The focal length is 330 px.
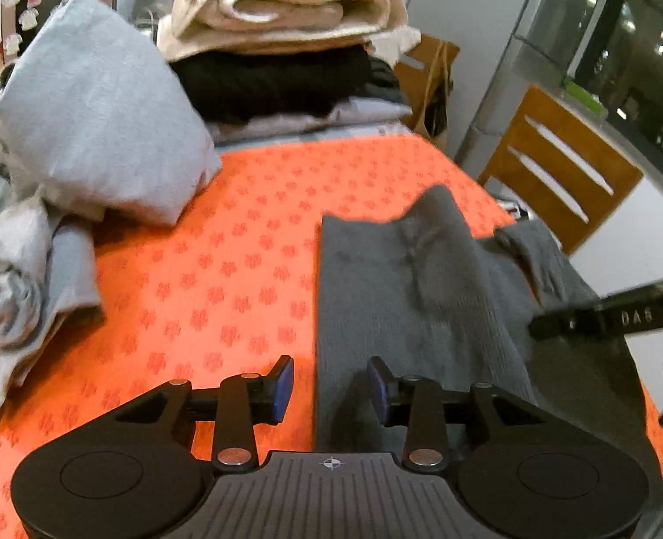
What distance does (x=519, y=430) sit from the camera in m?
0.06

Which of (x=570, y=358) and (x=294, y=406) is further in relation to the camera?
(x=570, y=358)

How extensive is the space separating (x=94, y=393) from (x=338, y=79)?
34.3 cm

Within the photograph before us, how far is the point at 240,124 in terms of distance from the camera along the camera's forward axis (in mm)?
289

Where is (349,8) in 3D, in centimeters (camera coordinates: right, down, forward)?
(1.8, -26.5, 25.1)

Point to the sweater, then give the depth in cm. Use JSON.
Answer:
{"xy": [405, 295], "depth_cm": 21.0}

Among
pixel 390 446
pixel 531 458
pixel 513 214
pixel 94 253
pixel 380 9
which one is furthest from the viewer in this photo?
pixel 513 214

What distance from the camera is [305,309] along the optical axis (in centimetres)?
19.7

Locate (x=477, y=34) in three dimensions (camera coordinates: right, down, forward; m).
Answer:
(0.489, -0.803, 0.807)

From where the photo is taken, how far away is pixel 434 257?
0.21 m

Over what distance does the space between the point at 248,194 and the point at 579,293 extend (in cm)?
31.5

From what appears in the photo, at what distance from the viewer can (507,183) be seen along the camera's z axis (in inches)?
34.20

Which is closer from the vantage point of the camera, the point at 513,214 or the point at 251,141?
the point at 251,141

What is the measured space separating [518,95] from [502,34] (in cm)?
24.8

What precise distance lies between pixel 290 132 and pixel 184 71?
0.442ft

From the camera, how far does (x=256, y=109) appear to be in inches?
11.28

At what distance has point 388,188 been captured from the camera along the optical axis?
0.30 meters

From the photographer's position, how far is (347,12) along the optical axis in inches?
10.04
